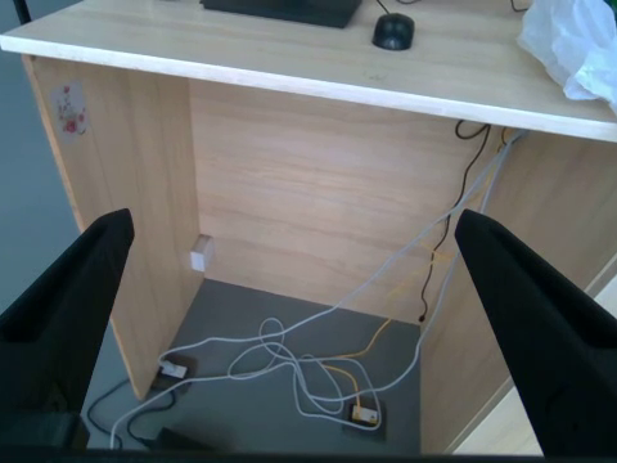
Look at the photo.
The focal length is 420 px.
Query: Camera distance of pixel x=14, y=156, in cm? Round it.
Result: 174 centimetres
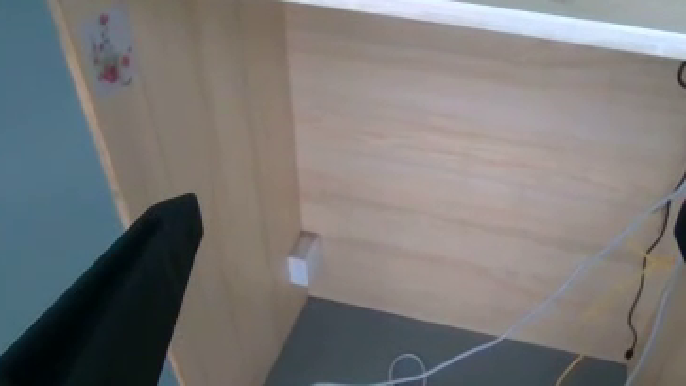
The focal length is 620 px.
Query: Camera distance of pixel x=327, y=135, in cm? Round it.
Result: 110 centimetres
